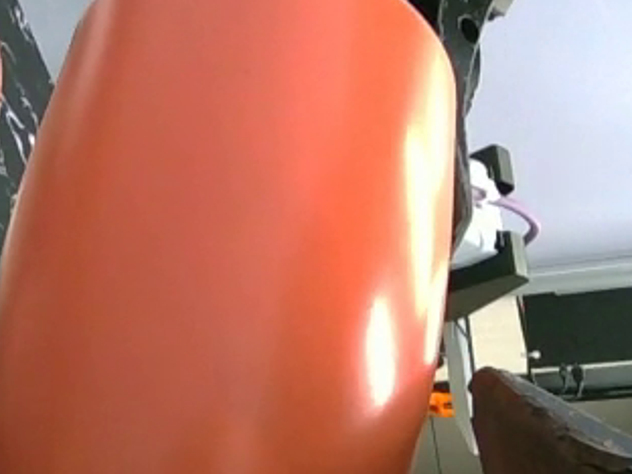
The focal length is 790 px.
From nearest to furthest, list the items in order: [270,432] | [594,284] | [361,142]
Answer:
[270,432]
[361,142]
[594,284]

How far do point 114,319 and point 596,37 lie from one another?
0.858 m

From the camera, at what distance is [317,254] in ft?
0.358

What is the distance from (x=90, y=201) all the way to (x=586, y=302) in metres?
1.120

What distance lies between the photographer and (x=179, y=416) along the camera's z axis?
9.7 cm

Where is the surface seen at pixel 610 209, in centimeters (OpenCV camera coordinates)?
(35.9, -3.3, 100.1)

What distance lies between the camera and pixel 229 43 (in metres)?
0.118

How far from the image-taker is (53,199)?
113 millimetres

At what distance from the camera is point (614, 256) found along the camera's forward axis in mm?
1046

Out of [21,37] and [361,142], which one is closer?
[361,142]

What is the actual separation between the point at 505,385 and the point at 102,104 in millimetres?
78

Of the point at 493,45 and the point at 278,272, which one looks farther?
the point at 493,45

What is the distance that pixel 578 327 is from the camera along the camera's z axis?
116.2cm

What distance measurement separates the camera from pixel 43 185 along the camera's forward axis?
0.118 metres

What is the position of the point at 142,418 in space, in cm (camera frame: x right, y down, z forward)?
(-2.2, 2.3, 9.6)

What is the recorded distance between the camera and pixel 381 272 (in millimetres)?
115

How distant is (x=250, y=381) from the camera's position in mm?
100

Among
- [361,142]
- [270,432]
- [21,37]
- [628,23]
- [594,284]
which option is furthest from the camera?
[594,284]

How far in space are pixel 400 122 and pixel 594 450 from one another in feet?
0.185

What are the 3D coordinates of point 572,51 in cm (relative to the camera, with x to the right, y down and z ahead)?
(27.2, -19.8, 87.6)

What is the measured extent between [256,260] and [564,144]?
2.943ft

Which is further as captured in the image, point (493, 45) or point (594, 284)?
point (594, 284)

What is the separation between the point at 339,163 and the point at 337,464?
4.2cm
